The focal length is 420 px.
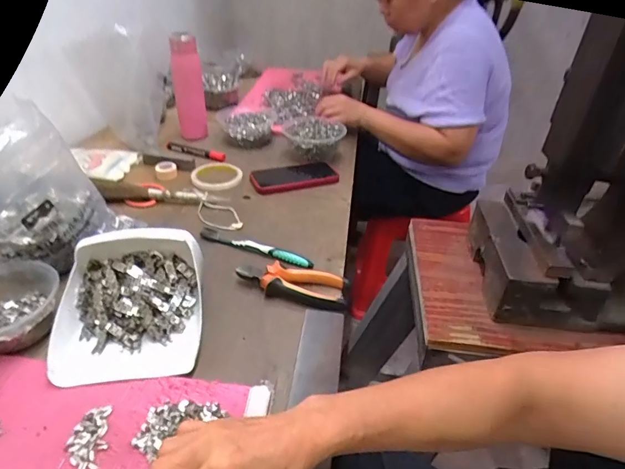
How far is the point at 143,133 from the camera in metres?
0.91

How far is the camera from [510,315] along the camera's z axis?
57.2 centimetres

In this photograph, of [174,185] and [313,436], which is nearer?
[313,436]

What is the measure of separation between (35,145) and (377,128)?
2.440 feet

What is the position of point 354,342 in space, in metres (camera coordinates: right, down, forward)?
(0.099, 0.256, 0.987)

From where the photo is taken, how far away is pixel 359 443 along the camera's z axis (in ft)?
1.11

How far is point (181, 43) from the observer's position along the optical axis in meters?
0.84

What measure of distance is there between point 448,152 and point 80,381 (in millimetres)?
942

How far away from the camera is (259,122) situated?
94.7 cm

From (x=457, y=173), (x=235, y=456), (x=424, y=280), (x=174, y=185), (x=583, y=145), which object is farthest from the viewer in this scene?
(x=457, y=173)

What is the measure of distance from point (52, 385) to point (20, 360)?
0.05 m

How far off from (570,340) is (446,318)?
0.16 meters

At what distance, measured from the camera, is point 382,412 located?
13.69 inches

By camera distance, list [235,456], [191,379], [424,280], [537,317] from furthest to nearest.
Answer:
[424,280]
[537,317]
[191,379]
[235,456]

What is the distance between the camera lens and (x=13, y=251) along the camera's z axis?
50.6cm

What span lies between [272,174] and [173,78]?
0.31 m

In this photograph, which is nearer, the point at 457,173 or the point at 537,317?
the point at 537,317

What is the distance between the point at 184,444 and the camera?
320mm

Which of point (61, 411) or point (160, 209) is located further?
point (160, 209)

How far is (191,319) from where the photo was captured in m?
0.50

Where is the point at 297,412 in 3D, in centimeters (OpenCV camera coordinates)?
(-1.2, 14.6, 34.4)

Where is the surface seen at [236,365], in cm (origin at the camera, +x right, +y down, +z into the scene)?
(-8.6, 14.7, 46.8)

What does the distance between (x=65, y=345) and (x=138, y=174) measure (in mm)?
454
